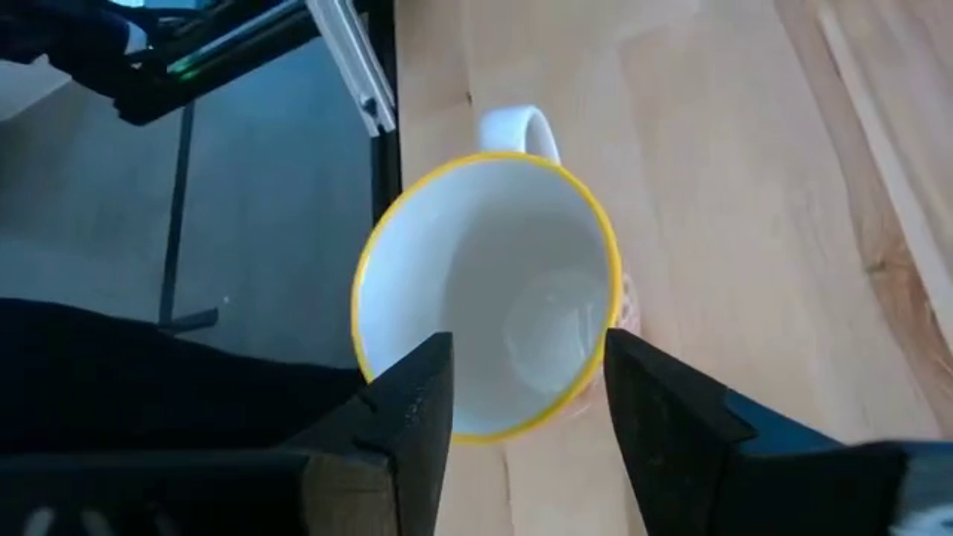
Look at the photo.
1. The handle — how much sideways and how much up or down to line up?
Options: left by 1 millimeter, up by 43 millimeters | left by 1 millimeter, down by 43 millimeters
left by 1 millimeter, up by 43 millimeters
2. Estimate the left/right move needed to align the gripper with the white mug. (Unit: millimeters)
left by 8 millimeters
